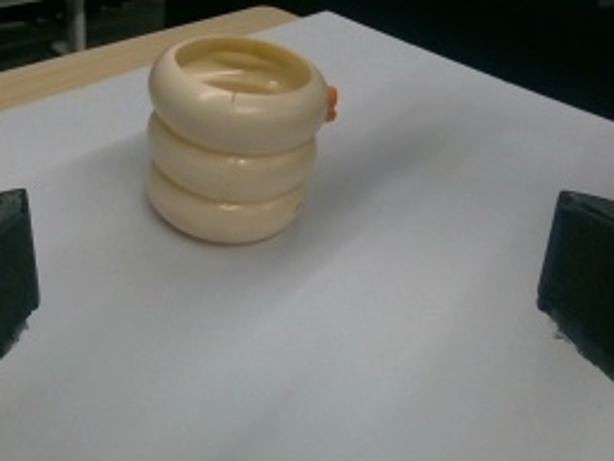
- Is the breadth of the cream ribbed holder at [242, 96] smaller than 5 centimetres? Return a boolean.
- False
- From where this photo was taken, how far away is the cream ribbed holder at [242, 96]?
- About 262 millimetres
